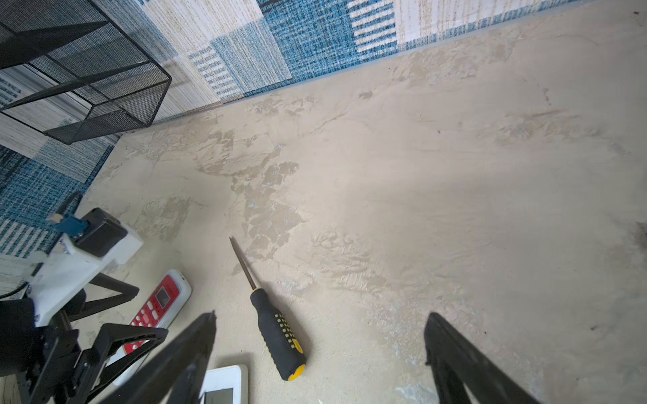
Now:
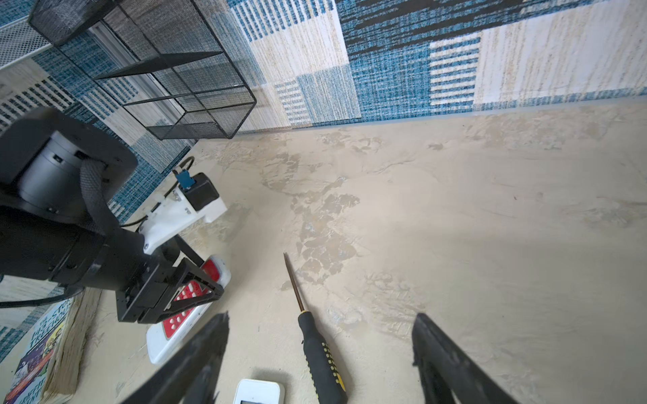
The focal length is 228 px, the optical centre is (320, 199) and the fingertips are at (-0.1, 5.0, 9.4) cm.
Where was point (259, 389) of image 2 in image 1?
[222, 376]
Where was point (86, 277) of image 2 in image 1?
out of view
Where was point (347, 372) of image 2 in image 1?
[304, 335]
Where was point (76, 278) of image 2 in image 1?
out of view
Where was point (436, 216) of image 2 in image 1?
[371, 165]
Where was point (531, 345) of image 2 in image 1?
[459, 264]
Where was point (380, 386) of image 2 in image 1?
[335, 338]
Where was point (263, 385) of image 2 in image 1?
[225, 371]
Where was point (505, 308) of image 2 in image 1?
[436, 236]
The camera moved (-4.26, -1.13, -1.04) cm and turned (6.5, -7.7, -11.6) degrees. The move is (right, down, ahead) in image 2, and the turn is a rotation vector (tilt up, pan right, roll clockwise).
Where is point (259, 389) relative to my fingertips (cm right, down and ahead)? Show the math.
In image 1: (222, 376)
Lens distortion: small
Corrected for the turn = (222, 376) rotated by (-6.5, 7.7, 11.6) degrees = (213, 387)
Disparity in x = 213 - 259 = -46 px
Pixels from centre = 213 - 320 = -107 px
Depth = (focal length × move right - pixels from centre × move ahead) / disparity = (228 × (-4.26) - (-107) × (-1.04)) / (-46) = (-971.28 - 111.28) / (-46) = -1082.56 / (-46) = 23.5 cm
Right of the camera ≈ -6.2 cm
Down from the camera ≈ 18.4 cm
Offset = (right, down, depth) - fingertips = (-6.2, 18.4, 23.5) - (-0.1, 5.0, 9.4) = (-6.1, 13.4, 14.1) cm
Would closing now pinch that exact spot? no
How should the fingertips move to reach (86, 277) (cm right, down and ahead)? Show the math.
In image 1: out of view, so can't triangulate
Depth ≈ 20.2 cm
Right of the camera ≈ -20.7 cm
Down from the camera ≈ 6.5 cm
Offset = (right, down, depth) - fingertips = (-20.7, 6.5, 20.2) - (-0.1, 5.0, 9.4) = (-20.6, 1.5, 10.8) cm
Would closing now pinch that exact spot? no
